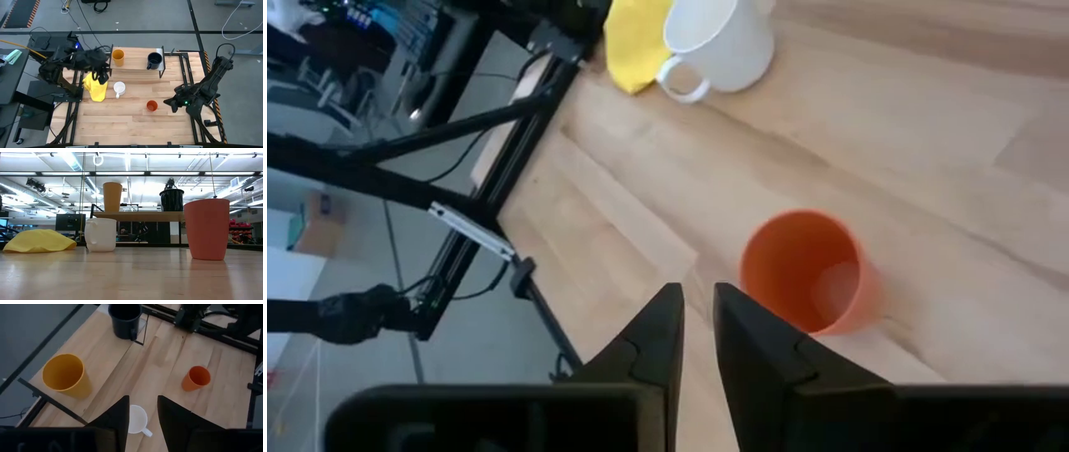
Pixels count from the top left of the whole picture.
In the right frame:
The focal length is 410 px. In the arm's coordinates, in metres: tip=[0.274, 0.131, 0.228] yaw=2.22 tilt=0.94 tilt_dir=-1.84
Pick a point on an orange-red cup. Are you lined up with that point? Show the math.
Orange-red cup: pixel (807, 273)
Spot straight below the gripper: (897, 343)
Error right in the image ≈ -0.052 m
Error up in the image ≈ 0.056 m
Image right, in the arm's axes = (cos(yaw), sin(yaw)) = (cos(2.22), sin(2.22)) = (-0.605, 0.797)
Image up, in the arm's axes = (-sin(yaw), cos(yaw)) = (-0.797, -0.605)
Move = error right · image right + error up · image up = -0.052 · (-0.605, 0.797) + 0.056 · (-0.797, -0.605) = (-0.013, -0.075) m
Target = tip + move = (0.274, 0.131) + (-0.013, -0.075) = (0.261, 0.056) m
Length of the move = √((-0.013)² + (-0.075)²) = 0.076 m
Lined up (within 0.02 m)? 0.076 ≥ 0.02, so no
